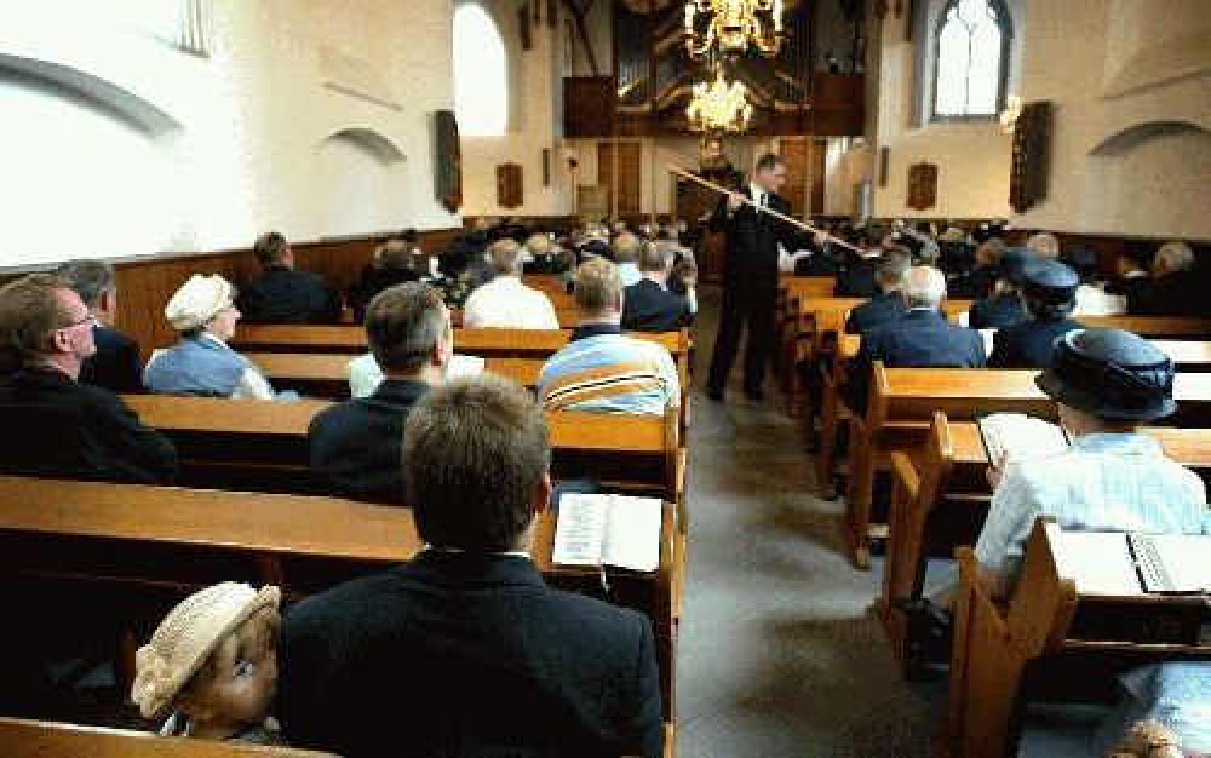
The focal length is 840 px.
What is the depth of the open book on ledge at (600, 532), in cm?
168.9
